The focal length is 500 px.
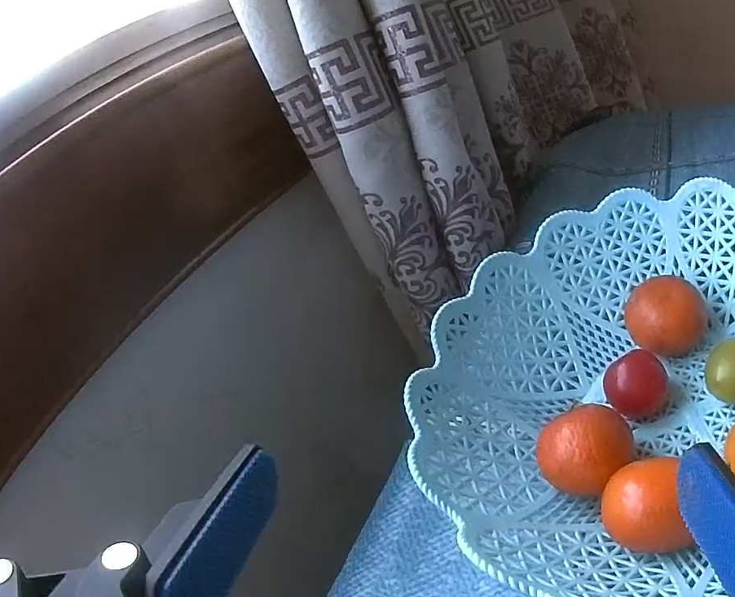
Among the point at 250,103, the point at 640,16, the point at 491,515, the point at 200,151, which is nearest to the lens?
the point at 491,515

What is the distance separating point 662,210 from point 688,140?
7.82 inches

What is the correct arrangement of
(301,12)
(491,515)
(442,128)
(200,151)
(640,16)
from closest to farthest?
(491,515) < (301,12) < (442,128) < (200,151) < (640,16)

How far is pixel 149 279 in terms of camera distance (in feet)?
0.88

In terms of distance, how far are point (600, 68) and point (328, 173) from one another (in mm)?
553

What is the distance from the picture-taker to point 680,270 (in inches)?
8.71

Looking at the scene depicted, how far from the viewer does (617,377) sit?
0.612 ft

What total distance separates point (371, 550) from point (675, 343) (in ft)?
0.54

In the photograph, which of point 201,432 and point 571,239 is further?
point 201,432

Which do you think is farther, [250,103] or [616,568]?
[250,103]

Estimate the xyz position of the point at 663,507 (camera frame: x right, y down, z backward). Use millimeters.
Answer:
(89, 66, -127)

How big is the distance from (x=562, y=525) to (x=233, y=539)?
0.12 m

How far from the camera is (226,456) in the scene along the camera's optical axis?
29.2cm

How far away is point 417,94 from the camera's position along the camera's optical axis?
0.849 feet

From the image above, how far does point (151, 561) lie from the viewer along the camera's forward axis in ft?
0.25

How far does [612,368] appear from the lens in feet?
0.62

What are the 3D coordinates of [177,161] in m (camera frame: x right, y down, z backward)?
(-0.118, -0.081, -0.282)

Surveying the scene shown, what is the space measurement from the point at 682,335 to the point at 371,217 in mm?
181

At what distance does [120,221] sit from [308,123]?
12.3cm

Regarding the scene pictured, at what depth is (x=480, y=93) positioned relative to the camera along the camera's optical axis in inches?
15.63

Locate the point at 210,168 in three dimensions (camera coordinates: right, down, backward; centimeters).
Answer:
(-10.1, -8.0, -29.9)

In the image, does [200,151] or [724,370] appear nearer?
[724,370]

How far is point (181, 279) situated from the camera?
0.28 meters
